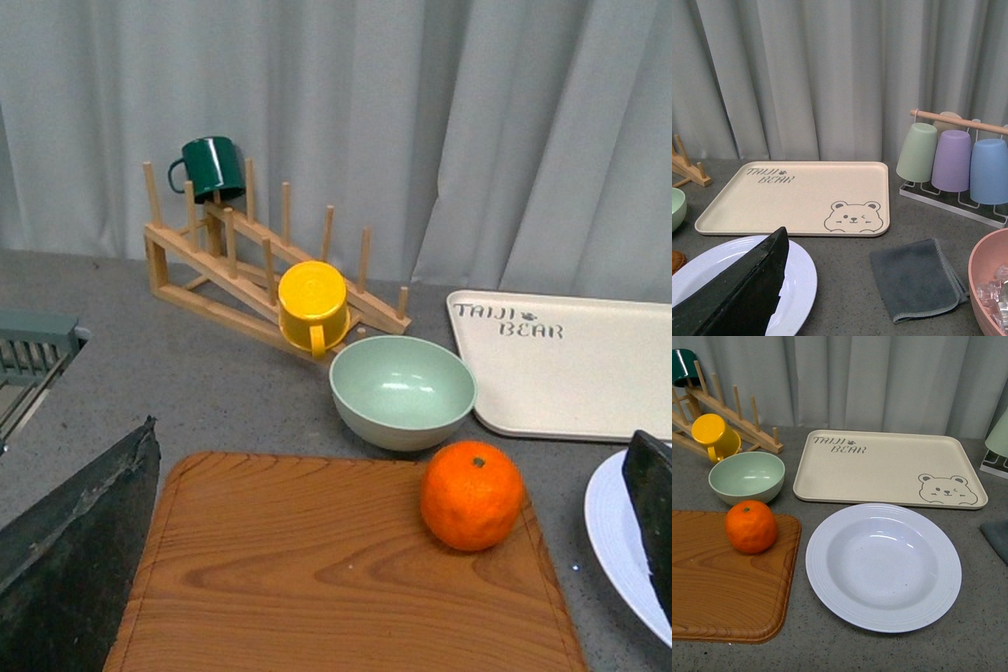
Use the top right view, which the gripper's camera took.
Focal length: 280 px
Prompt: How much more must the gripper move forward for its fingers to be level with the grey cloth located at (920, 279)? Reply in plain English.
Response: Around 0.211 m to go.

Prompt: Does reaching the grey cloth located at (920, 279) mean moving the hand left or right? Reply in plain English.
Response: Right, I think.

